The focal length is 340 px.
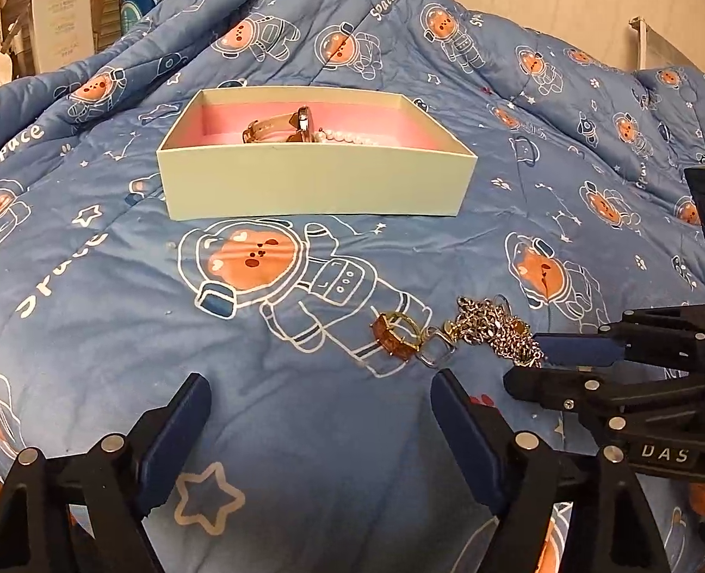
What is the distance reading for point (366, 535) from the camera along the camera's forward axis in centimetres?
9.1

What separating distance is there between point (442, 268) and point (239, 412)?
138 millimetres

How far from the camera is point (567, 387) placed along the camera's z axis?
4.67 inches

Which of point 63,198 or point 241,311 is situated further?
point 63,198

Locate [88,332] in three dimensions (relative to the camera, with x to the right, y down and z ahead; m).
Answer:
(-0.119, 0.021, 0.117)

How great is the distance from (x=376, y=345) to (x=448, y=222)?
12.3 centimetres

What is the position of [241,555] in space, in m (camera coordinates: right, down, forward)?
(-0.034, 0.090, 0.079)

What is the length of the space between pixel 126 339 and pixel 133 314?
1.5cm

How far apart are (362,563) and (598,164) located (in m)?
0.682

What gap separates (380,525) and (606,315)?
220 millimetres

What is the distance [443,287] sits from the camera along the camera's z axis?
183mm

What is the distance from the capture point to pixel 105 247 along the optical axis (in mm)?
155

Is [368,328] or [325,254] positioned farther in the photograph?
[325,254]

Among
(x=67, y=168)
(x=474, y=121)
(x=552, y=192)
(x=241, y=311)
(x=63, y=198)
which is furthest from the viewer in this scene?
(x=474, y=121)

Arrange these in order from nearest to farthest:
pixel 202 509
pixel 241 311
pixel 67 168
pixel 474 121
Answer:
pixel 202 509
pixel 241 311
pixel 67 168
pixel 474 121

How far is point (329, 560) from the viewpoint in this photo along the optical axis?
8.3 centimetres

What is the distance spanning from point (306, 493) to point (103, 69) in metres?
0.460

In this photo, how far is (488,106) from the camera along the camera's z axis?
473 mm

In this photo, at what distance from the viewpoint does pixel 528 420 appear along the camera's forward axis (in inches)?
5.12

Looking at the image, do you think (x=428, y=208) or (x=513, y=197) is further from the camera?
(x=513, y=197)

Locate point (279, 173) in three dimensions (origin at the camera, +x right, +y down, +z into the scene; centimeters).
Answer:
(-4.1, -6.5, 18.2)

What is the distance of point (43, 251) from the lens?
0.138m

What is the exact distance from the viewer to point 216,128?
28.1cm
